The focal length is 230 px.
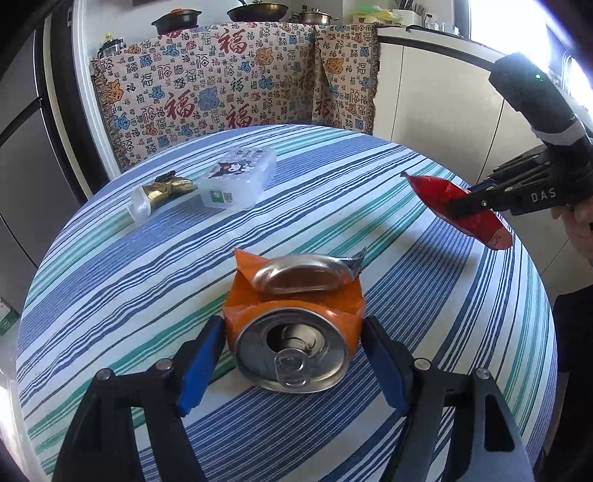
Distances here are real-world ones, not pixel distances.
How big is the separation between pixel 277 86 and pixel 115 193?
872 millimetres

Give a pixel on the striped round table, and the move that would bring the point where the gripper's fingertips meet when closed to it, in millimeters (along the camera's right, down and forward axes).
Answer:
(371, 208), offset (78, -81, 82)

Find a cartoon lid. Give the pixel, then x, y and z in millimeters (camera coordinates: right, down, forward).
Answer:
[237,178], at (-48, -68, 191)

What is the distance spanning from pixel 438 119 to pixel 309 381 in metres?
0.89

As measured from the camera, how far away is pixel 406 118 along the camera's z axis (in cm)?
68.8

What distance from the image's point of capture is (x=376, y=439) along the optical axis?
8.4 cm

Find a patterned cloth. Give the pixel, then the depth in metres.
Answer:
[230,82], 0.686 metres

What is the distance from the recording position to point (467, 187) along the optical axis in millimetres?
262

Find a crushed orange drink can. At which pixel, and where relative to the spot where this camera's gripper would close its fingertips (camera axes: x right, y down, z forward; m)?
(295, 326), offset (0.002, -0.003, -0.033)

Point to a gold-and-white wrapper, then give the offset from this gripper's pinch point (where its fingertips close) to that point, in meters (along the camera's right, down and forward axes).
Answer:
[159, 195], offset (-0.138, -0.097, 0.073)

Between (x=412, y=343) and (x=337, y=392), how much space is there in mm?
57

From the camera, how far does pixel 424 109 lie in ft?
1.97

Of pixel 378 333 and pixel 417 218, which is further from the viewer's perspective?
pixel 417 218

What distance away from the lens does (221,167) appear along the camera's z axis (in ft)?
0.68

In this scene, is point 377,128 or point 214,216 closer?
point 214,216

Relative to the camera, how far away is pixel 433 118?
1.934 ft

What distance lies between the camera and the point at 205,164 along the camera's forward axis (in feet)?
0.94

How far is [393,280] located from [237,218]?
0.14 meters

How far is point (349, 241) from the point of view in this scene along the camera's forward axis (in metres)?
0.18

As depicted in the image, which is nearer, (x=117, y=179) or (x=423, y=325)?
(x=423, y=325)

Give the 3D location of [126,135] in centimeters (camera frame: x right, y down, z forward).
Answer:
(-61.4, -44.2, 58.8)

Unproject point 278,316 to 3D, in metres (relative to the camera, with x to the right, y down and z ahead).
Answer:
(-0.006, 0.026, 0.093)
